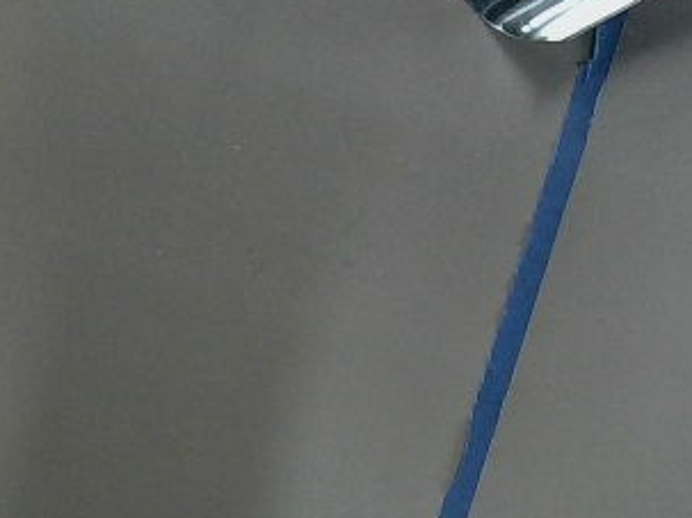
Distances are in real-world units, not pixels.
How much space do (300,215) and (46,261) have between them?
9.2 cm

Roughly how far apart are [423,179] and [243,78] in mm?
73

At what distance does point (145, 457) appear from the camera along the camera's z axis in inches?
15.22

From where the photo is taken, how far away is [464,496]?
37.8cm

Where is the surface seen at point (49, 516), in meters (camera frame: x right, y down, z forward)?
(-0.106, 0.093, 0.389)

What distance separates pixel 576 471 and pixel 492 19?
16.4 cm

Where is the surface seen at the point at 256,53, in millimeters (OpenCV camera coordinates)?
(-31, -73, 382)

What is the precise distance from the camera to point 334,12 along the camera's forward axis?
1.245ft

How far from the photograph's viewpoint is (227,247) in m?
0.384

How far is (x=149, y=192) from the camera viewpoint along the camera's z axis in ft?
1.265

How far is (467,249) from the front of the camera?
37.7 cm

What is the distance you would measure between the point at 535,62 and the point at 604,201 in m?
0.055

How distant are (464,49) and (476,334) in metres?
0.102

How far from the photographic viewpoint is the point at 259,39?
0.382 meters

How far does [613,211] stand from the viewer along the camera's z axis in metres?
0.372

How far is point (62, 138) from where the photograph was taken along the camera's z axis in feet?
1.272

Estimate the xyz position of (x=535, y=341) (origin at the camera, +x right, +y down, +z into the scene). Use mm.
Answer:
(68, 30, 375)

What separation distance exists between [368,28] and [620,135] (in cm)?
9.7
